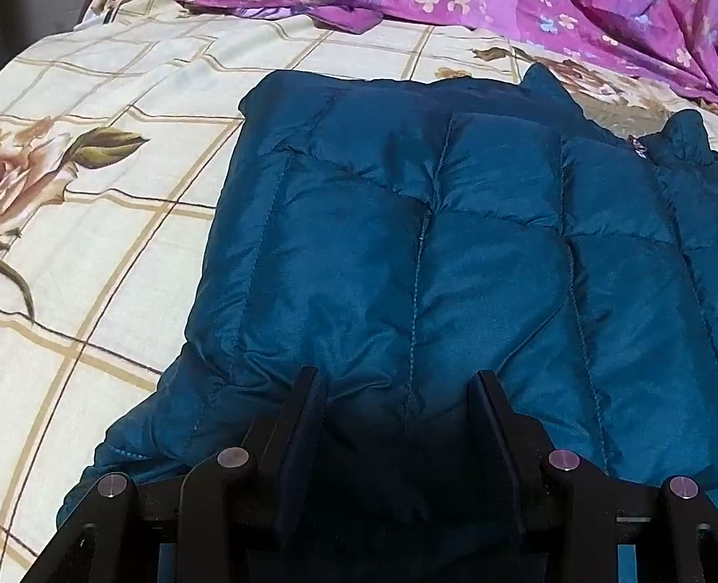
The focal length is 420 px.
Please report the distance between the lens and the spot at 653,107. -> Roughly 15.1 in from the viewpoint.
Quick one: the spot at 125,151 nearer the lens than the spot at 637,348? -> no
Checking: how far is the spot at 174,53 from my camera right now? -> 14.1 in.
Which is closer: the spot at 594,327, the spot at 242,7? -> That would be the spot at 594,327.
Tell me the distance from the camera to the spot at 302,581. -> 3.7 in.
Find the distance between the spot at 174,53 and the spot at 302,581. -> 18.1 in
how far is it the spot at 594,327 to the spot at 242,7 -> They're about 22.2 in apart.
